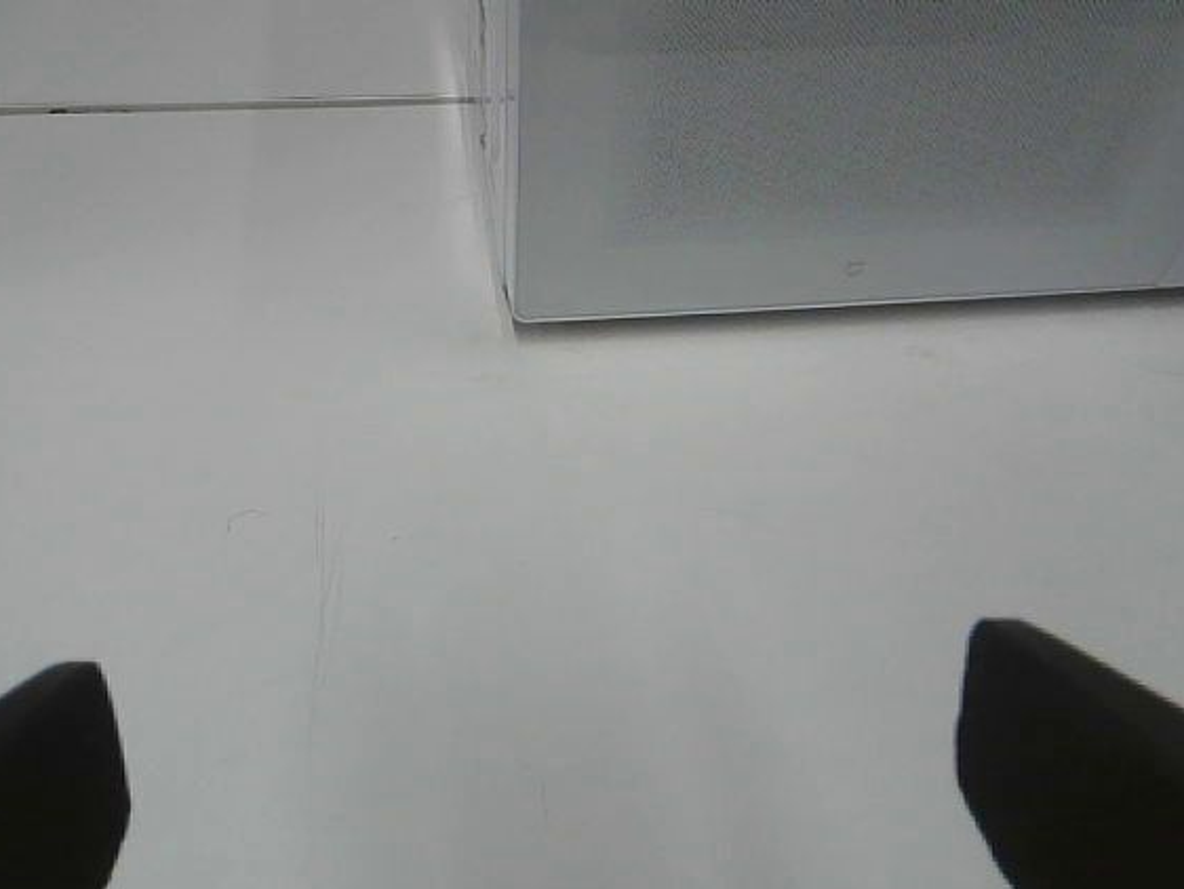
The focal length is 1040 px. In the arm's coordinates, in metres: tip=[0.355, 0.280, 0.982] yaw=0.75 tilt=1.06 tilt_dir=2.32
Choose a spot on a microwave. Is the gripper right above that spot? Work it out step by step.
Microwave: at (864, 146)
Spot straight below the gripper: below the picture
Offset right in the picture: about 0.148 m
Offset up in the picture: about 0.357 m
Picture right, in the arm's axes = (cos(yaw), sin(yaw)) = (cos(0.75), sin(0.75)) = (0.732, 0.682)
Picture up, in the arm's axes = (-sin(yaw), cos(yaw)) = (-0.682, 0.732)
Move = offset right * picture right + offset up * picture up = 0.148 * (0.732, 0.682) + 0.357 * (-0.682, 0.732) = (-0.135, 0.362) m
Target = tip + move = (0.355, 0.280) + (-0.135, 0.362) = (0.220, 0.642) m
Distance to move = sqrt((-0.135)^2 + 0.362^2) = 0.386 m
Lined up (within 0.02 m)? 0.386 >= 0.02, so no
